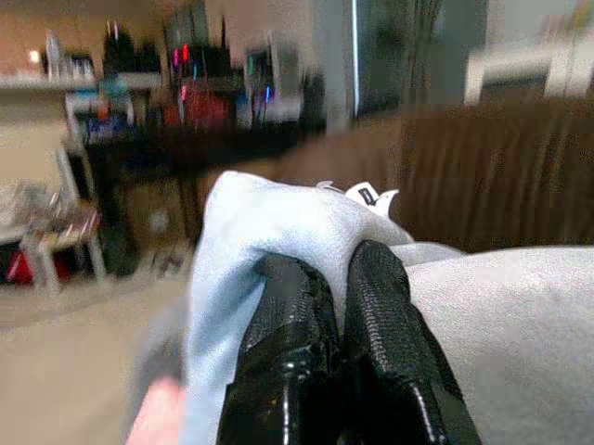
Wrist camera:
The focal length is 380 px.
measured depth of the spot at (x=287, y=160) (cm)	87.1
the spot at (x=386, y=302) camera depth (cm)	6.8
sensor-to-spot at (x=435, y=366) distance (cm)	5.9
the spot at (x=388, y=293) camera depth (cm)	7.0
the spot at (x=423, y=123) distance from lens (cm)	81.4
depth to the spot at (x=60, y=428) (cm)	91.6
